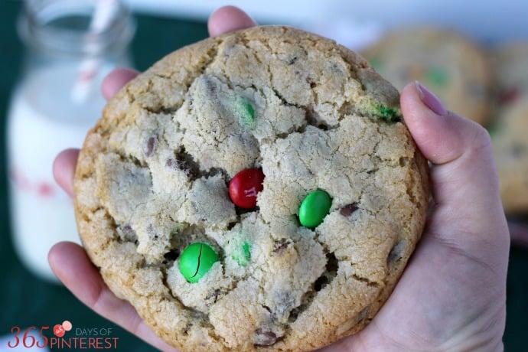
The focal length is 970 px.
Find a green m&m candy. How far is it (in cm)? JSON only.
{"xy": [197, 261], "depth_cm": 30.9}
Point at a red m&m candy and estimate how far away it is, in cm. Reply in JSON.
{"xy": [246, 187], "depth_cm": 31.3}
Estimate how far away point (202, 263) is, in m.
0.309
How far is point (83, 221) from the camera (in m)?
0.326
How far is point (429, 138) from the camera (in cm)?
31.6
